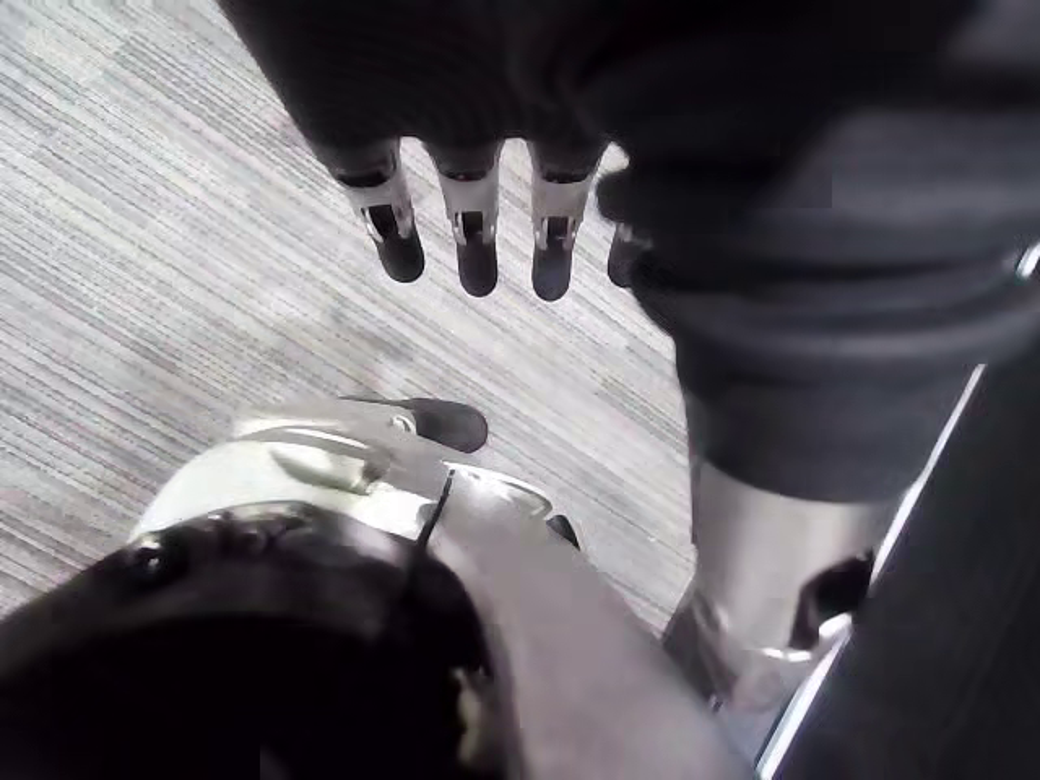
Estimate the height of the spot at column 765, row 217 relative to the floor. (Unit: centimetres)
It's 55.1 cm up.

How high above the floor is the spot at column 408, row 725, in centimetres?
Its height is 50.0 cm.

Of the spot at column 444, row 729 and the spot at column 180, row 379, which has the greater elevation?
The spot at column 444, row 729 is higher.

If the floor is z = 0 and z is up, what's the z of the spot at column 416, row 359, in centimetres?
Its height is 0.0 cm.

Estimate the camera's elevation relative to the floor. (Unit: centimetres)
The camera is at 59.8 cm.

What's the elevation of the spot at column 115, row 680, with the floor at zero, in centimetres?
Its height is 48.7 cm.

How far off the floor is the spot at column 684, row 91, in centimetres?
Its height is 55.2 cm.

